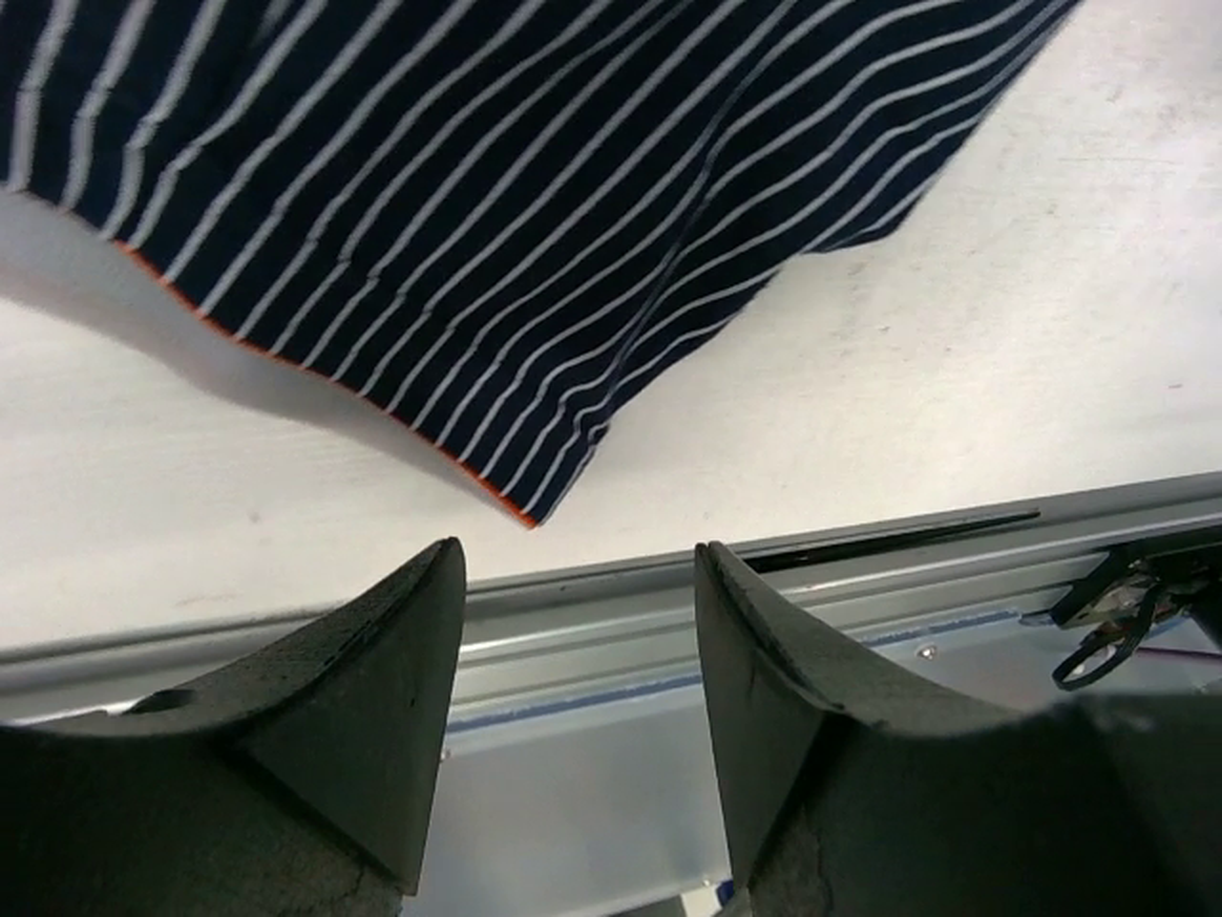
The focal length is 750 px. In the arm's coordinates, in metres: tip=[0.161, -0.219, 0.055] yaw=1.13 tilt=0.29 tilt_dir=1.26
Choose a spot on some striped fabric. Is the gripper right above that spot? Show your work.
Striped fabric: at (482, 211)
Going straight down, the gripper lands at: (547, 443)
Error right in the image: about -0.007 m
Error up in the image: about 0.057 m
Image right, in the arm's axes = (cos(yaw), sin(yaw)) = (cos(1.13), sin(1.13)) = (0.427, 0.904)
Image up, in the arm's axes = (-sin(yaw), cos(yaw)) = (-0.904, 0.427)
Move = error right * image right + error up * image up = -0.007 * (0.427, 0.904) + 0.057 * (-0.904, 0.427) = (-0.055, 0.018) m
New position = tip + move = (0.161, -0.219) + (-0.055, 0.018) = (0.106, -0.201) m
Length of the move = sqrt((-0.055)^2 + 0.018^2) = 0.058 m
Lined up (within 0.02 m)? 0.058 >= 0.02, so no
